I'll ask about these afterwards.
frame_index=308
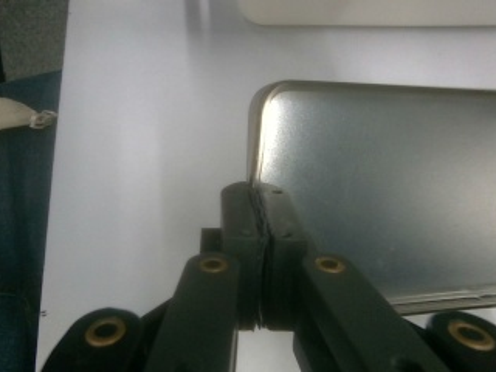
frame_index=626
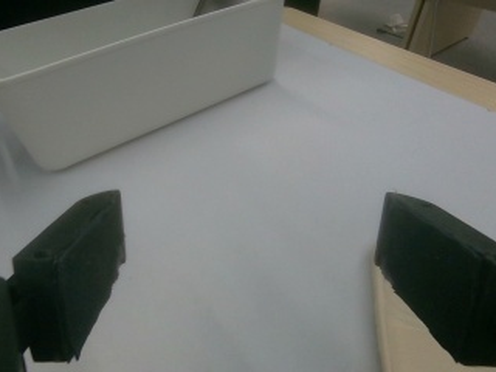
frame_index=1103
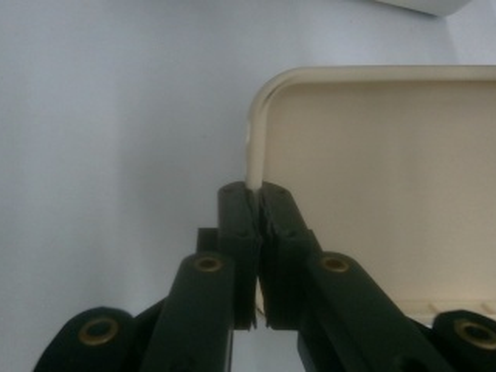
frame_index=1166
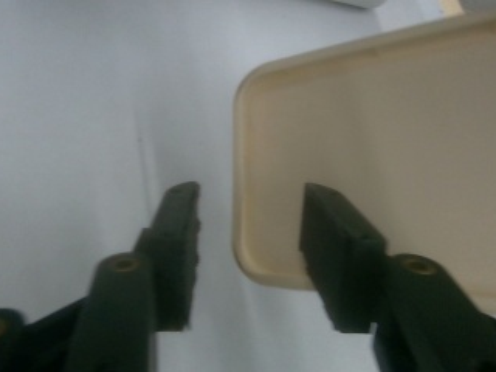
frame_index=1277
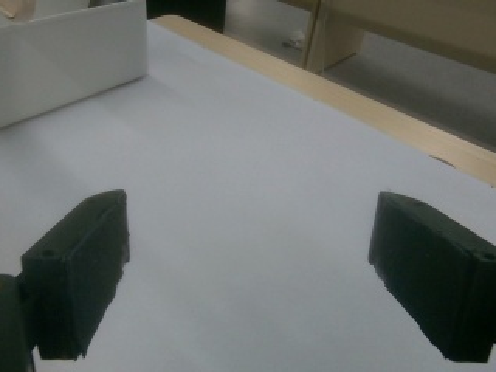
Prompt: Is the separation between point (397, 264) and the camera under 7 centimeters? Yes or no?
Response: no

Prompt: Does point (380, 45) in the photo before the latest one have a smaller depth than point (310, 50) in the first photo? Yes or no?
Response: yes

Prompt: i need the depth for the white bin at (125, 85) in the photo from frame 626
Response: 26.8 centimeters

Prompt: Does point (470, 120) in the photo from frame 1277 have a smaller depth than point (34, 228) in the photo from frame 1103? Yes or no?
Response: no

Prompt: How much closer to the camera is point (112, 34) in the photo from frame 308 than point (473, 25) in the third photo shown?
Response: 11.0 centimeters

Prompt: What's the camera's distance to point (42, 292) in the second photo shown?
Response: 6.1 centimeters

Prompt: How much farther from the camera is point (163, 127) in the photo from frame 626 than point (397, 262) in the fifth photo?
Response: 23.6 centimeters

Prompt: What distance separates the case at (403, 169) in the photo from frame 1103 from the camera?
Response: 15.4 centimeters

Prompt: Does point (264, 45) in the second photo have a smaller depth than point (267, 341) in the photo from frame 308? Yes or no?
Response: no

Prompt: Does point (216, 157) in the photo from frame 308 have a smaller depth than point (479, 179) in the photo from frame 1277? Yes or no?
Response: yes

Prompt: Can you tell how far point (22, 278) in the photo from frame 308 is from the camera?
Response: 21.4 centimeters

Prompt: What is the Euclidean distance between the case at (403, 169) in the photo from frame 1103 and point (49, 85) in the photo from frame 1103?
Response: 17.8 centimeters

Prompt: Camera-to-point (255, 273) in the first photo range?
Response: 7.9 centimeters

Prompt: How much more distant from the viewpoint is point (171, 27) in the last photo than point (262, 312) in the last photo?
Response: 38.6 centimeters

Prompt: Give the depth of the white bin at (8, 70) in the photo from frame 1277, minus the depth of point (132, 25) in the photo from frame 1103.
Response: 9.6 centimeters

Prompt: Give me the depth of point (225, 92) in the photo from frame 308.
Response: 22.0 centimeters

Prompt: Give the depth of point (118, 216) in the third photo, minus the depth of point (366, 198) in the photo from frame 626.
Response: -10.1 centimeters

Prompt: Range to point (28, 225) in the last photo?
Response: 24.3 centimeters

